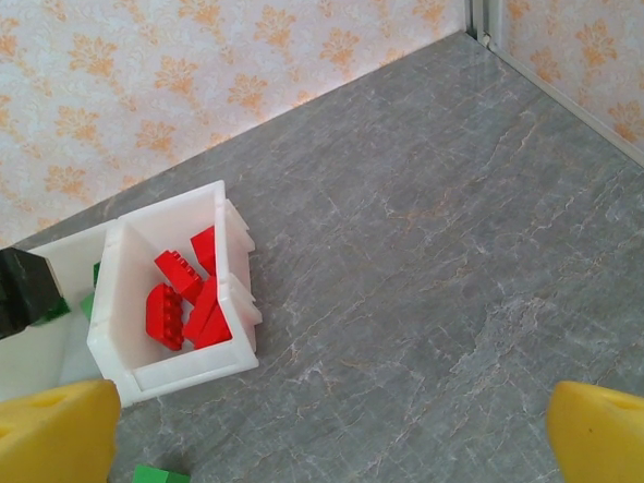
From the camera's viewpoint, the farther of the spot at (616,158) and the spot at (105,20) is the spot at (105,20).
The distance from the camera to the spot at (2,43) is 47.2cm.
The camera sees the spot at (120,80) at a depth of 53.3cm.
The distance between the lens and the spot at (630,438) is 6.8cm.
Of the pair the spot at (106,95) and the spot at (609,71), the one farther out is the spot at (106,95).
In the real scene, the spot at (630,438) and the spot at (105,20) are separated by 58.5cm, point to point.
